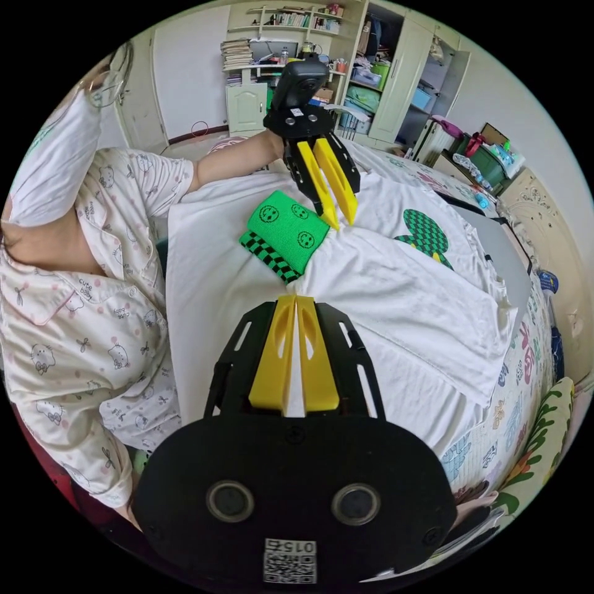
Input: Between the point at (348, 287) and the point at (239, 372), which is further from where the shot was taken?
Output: the point at (348, 287)
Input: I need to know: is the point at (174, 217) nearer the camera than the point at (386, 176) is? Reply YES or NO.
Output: YES
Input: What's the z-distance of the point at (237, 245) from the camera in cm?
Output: 25.1 cm
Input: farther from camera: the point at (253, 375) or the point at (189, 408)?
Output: the point at (189, 408)
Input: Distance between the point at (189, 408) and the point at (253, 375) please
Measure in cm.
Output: 17.7 cm
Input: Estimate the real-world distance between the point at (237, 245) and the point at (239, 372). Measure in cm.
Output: 22.6 cm
